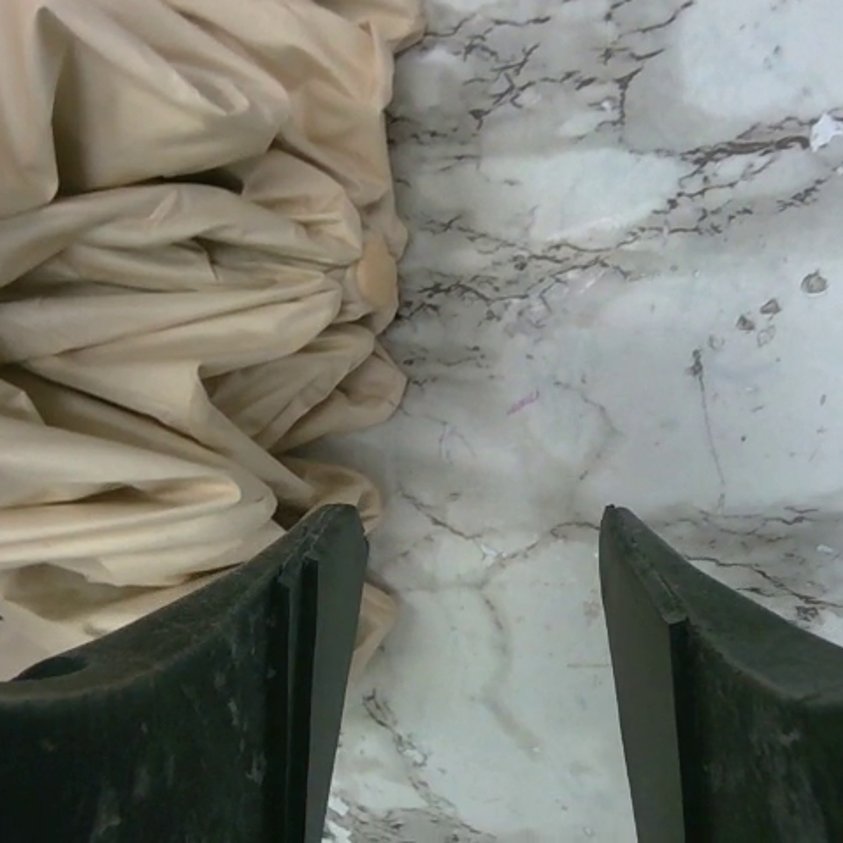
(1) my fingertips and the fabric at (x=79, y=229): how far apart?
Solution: 10.2 centimeters
